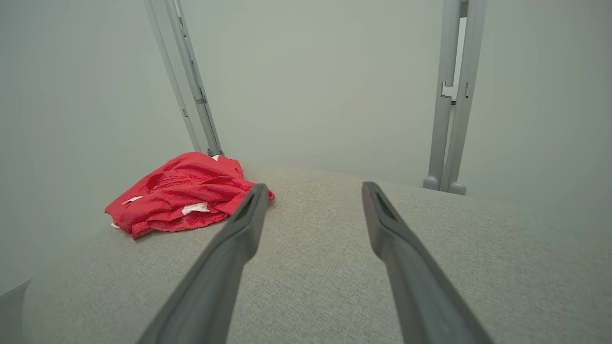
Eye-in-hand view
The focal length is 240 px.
Query: Measure the garment seen at column 184, row 191 to the surface at column 167, row 60, straight line. (Unit: centimeters) Roughly is fine.
Result: 83 centimeters
Query: Which is more close to camera, the garment seen at column 184, row 191 or the surface at column 551, row 103?
Result: The garment seen at column 184, row 191
Query: Give me the depth of the surface at column 167, row 60. (Unit: centimeters) Roughly is fine.
Result: 96 centimeters
Query: depth of the surface at column 193, row 42
(Unit: centimeters) Roughly is fine.
Result: 102 centimeters
Query: Check whether the distance from the camera to the surface at column 163, row 153 is below 200 centimeters.
Result: Yes
Query: Kindly provide the distance between the surface at column 286, row 36 and the surface at column 163, row 153. (Unit: centimeters) Roughly is fine.
Result: 71 centimeters
Query: Which of these two is further from the camera: the surface at column 409, row 198, the surface at column 457, row 146?
Result: The surface at column 457, row 146
Query: How far is the surface at column 286, row 36 from me, looking through this camera? (Unit: centimeters) Roughly is fine.
Result: 77 centimeters
